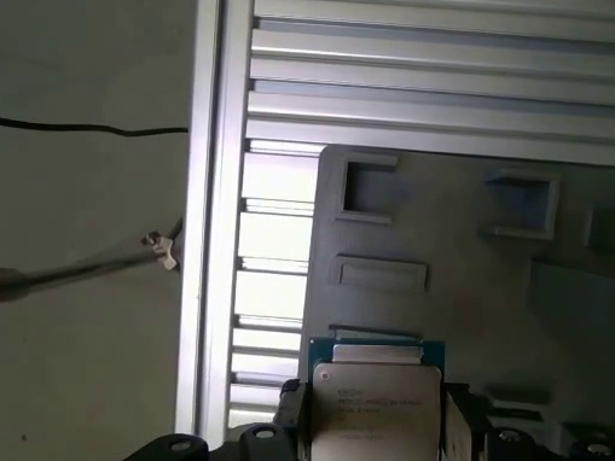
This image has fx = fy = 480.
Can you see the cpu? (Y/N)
Y

